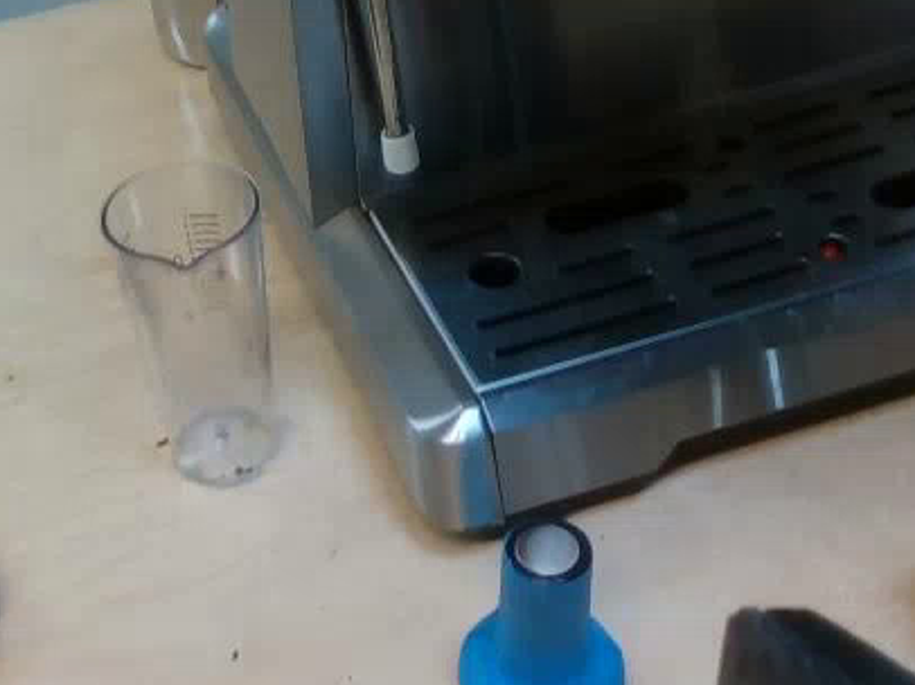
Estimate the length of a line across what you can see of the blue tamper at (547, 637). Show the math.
True span: about 4.3 cm
Endpoints: (467, 637), (609, 637)
Span in the image = 609 - 467 = 142 px
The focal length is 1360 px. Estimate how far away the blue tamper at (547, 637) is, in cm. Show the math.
Distance = focal length * true span / span in the image = 1360 * 4.3 / 142 = 41.2 cm
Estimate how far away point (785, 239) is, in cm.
48.4
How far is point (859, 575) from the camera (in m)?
0.451
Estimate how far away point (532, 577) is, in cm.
37.9
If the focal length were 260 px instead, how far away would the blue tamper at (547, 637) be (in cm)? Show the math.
Distance = focal length * true span / span in the image = 260 * 4.3 / 142 = 7.9 cm
